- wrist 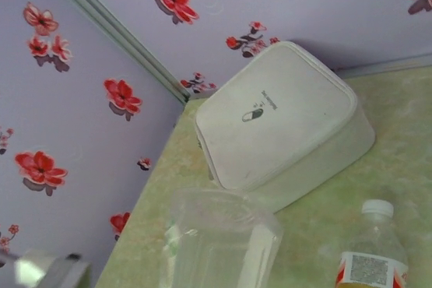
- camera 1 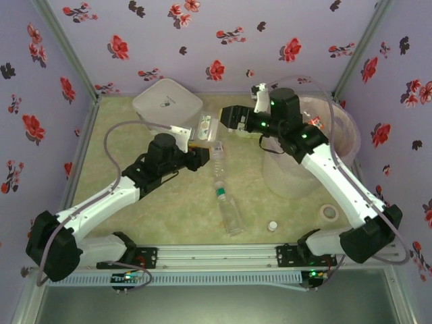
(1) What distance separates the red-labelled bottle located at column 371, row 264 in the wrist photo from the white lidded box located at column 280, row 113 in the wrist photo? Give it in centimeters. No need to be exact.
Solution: 25
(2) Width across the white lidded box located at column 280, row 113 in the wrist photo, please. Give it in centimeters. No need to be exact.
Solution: 23
